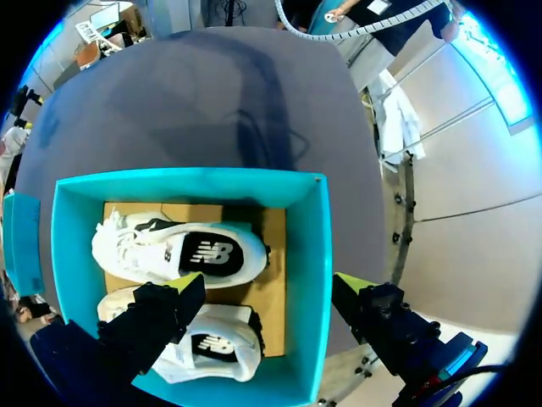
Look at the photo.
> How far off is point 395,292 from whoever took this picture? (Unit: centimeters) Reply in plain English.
Point 395,292 sits about 6.2 cm away.
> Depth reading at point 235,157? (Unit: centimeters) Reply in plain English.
30.5 cm.
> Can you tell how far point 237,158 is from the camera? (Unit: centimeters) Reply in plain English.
Around 30.6 cm.
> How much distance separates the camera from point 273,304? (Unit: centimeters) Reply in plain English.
Roughly 26.9 cm.
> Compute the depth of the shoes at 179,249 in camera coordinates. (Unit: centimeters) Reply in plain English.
The shoes at 179,249 sits about 16.3 cm away.
